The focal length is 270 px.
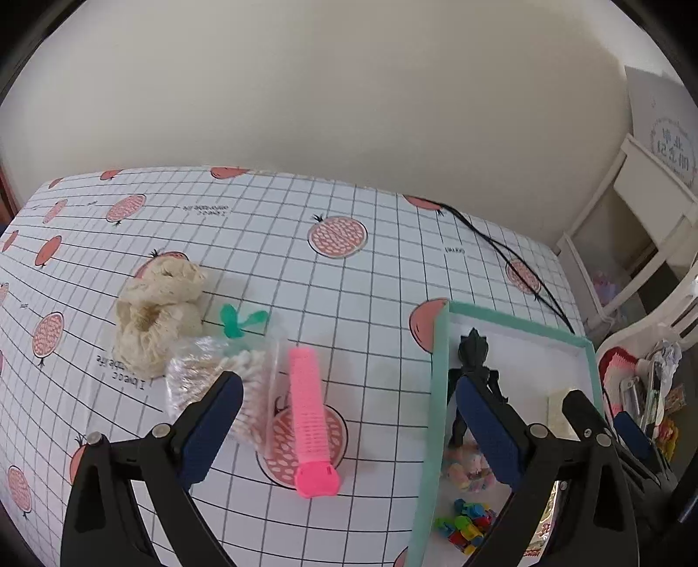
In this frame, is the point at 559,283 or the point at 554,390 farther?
the point at 559,283

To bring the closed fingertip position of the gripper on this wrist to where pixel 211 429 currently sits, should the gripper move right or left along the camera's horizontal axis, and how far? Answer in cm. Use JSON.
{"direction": "left", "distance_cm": 4.7}

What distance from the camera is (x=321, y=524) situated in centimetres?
13.7

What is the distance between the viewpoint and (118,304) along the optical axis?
169 millimetres

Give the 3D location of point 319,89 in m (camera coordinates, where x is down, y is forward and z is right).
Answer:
(-0.310, 0.305, -0.042)

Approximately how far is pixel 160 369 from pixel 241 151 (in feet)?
1.286

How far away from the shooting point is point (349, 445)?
0.174 metres

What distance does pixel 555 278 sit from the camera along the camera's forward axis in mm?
326

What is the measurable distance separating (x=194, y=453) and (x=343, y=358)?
0.156 meters

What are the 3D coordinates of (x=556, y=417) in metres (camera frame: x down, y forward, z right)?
(0.116, 0.185, 0.205)

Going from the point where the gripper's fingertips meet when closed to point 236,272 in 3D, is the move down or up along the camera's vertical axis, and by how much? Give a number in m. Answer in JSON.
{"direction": "up", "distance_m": 0.060}

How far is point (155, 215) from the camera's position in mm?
271

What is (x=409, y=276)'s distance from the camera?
273 mm

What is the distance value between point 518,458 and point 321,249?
0.251 meters

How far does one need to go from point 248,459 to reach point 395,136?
441mm

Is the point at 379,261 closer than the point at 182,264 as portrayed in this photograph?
No

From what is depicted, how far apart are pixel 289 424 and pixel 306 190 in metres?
0.280

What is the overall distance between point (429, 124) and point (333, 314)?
1.066 ft

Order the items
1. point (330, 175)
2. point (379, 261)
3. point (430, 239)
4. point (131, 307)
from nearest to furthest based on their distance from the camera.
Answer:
point (131, 307)
point (379, 261)
point (430, 239)
point (330, 175)

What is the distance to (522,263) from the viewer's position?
31.2 cm

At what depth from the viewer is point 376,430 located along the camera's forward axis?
0.602ft

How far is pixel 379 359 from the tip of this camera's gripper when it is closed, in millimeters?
91

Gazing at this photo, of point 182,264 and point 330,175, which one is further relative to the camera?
point 330,175

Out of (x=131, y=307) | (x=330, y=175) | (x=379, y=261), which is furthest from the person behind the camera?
(x=330, y=175)

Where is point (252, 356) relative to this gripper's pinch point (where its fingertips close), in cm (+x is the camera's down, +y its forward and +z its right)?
(0.1, 3.0, -6.0)

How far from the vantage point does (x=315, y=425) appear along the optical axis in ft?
0.517

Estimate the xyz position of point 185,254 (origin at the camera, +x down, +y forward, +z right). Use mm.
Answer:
(-47, 245, -172)
